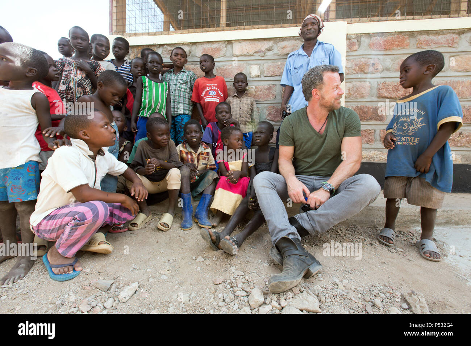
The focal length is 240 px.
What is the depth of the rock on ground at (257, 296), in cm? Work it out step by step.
Opposite edges: (256, 287), (256, 308)
Real size ≈ 12.2 cm
Apparent size = 308 - 287 = 21 px
Distance = focal length · real size / apparent size = 240 · 12.2 / 21 = 139.4 cm
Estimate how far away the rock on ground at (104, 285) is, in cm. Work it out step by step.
Opposite edges: (92, 283), (112, 284)
Real size ≈ 13.1 cm
Apparent size = √((112 - 92)² + (284 - 283)²) = 20 px
Distance = focal length · real size / apparent size = 240 · 13.1 / 20 = 157.2 cm
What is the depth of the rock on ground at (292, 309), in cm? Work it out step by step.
Opposite edges: (281, 312), (302, 312)
Real size ≈ 12.1 cm
Apparent size = 302 - 281 = 21 px
Distance = focal length · real size / apparent size = 240 · 12.1 / 21 = 138.3 cm
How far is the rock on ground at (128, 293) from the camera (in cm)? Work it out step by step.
Opposite edges: (119, 301), (138, 282)
Real size ≈ 16.5 cm
Apparent size = √((138 - 119)² + (301 - 282)²) = 27 px
Distance = focal length · real size / apparent size = 240 · 16.5 / 27 = 146.7 cm
